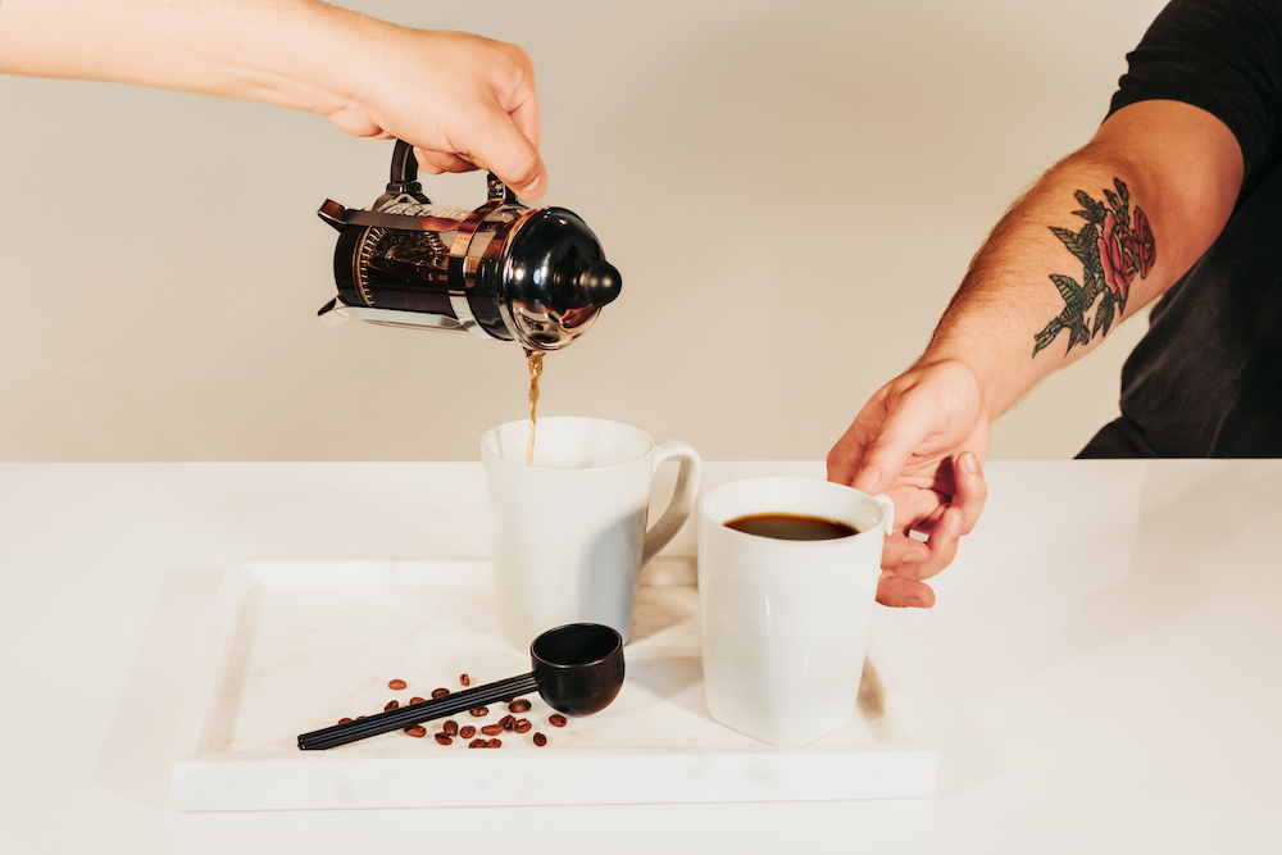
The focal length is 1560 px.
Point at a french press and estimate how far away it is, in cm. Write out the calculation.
Position in the image: (468, 265)
Endpoints: (337, 245), (622, 286)
Size in the image = sqrt((622 - 337)^2 + (286 - 245)^2) = 288 px
True size ≈ 14.5 cm
Depth = focal length * true size / size in the image = 1560 * 14.5 / 288 = 78.5 cm
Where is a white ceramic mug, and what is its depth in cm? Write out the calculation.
Position in the image: (786, 606)
Endpoints: (773, 742), (799, 478)
Size in the image = sqrt((799 - 773)^2 + (742 - 478)^2) = 265 px
True size ≈ 11.9 cm
Depth = focal length * true size / size in the image = 1560 * 11.9 / 265 = 70.1 cm
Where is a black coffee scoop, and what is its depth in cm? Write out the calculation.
Position in the image: (553, 674)
Endpoints: (299, 746), (622, 654)
Size in the image = sqrt((622 - 299)^2 + (746 - 654)^2) = 336 px
True size ≈ 15.4 cm
Depth = focal length * true size / size in the image = 1560 * 15.4 / 336 = 71.5 cm
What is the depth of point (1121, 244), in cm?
111.9
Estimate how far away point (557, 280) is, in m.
0.76
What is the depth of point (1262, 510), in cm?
97.8
